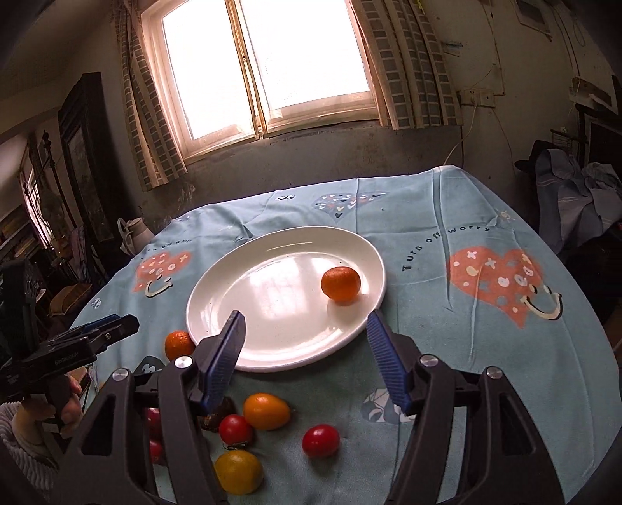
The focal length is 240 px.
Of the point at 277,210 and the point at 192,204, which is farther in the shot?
the point at 192,204

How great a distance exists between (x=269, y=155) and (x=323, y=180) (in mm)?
285

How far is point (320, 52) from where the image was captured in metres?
0.78

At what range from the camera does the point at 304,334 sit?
0.25 metres

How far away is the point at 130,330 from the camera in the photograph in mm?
171

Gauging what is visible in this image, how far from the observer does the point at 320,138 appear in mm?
988

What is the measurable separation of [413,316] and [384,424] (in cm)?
11.3

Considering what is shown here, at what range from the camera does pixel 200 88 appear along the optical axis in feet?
3.14

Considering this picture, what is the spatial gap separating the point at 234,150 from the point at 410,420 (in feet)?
4.00

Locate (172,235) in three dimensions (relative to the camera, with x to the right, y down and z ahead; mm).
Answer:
(-383, -51, 600)

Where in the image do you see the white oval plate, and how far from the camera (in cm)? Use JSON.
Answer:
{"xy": [249, 280], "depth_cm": 35.2}

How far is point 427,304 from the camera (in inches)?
8.89

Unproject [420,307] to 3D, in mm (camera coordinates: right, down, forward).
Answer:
(118, 56, 226)

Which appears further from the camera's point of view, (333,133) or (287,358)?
(333,133)

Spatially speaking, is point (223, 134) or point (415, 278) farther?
point (223, 134)

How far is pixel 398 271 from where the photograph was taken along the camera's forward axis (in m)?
0.28

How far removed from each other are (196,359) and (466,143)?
1.19 m

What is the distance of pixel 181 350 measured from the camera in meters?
0.23
